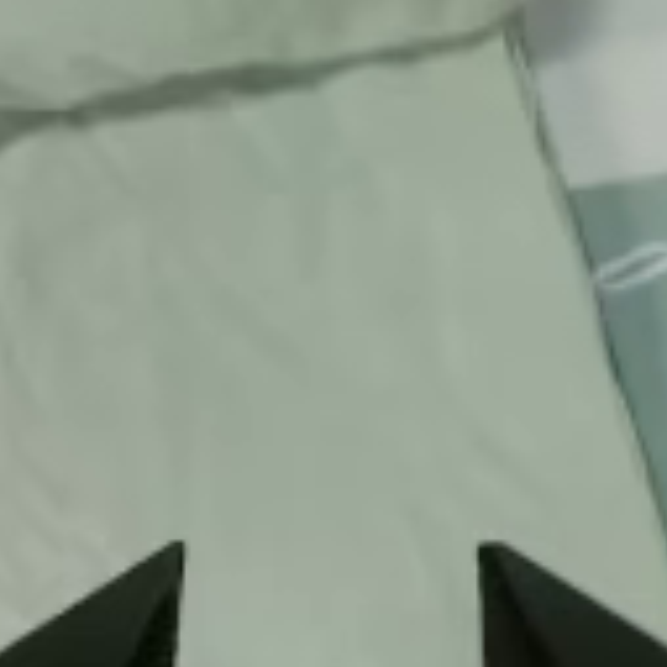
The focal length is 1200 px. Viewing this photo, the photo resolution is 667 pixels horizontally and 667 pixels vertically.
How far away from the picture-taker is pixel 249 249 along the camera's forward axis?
31.3 centimetres

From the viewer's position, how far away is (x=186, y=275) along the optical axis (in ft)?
1.08

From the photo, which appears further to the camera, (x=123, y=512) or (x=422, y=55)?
(x=123, y=512)

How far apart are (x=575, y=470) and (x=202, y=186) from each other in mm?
119

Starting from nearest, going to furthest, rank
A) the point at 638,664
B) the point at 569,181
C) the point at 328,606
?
1. the point at 638,664
2. the point at 569,181
3. the point at 328,606

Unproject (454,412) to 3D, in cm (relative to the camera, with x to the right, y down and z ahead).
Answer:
(3.0, 1.9, 29.6)

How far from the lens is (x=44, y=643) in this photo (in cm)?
14.9

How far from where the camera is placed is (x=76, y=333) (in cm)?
36.6

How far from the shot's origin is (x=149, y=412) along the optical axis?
361 mm

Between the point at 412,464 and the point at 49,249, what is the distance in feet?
0.42

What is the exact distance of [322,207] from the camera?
294 millimetres

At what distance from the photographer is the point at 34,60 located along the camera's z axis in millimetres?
327

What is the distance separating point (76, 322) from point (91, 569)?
3.72 inches

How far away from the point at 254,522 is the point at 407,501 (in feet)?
0.19

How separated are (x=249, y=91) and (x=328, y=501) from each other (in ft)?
0.38

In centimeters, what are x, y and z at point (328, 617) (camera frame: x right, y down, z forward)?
(-0.2, 8.3, 35.1)

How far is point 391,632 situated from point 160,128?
0.15 meters

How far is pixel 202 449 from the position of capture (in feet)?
1.16

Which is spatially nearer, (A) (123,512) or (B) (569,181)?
(B) (569,181)

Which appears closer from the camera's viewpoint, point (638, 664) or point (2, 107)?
point (638, 664)

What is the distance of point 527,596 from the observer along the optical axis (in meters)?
0.17

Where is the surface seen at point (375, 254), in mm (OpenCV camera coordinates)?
(10, -19, 291)

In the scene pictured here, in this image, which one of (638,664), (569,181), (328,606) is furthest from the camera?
(328,606)
